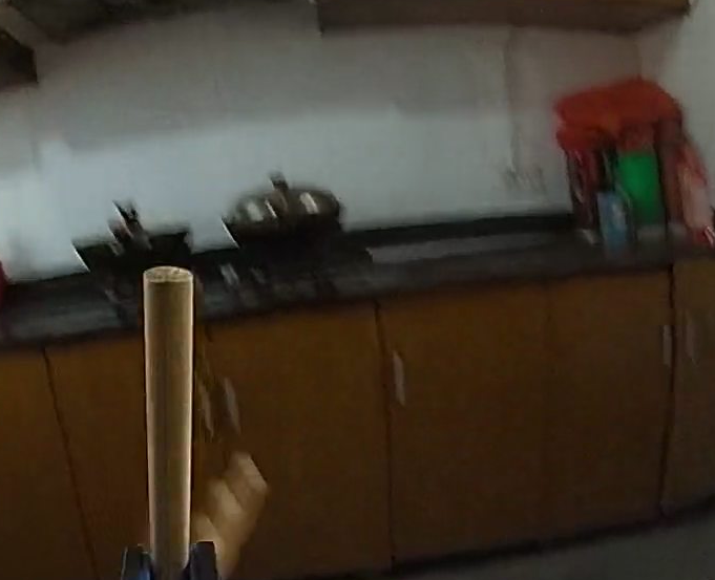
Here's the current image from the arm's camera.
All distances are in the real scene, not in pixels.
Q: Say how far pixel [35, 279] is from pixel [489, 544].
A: 1.50 m
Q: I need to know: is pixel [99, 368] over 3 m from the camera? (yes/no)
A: no
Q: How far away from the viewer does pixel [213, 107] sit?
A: 1.83 m
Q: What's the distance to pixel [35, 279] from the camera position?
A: 1.79 m
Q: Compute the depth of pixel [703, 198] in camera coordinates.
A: 1.56 m
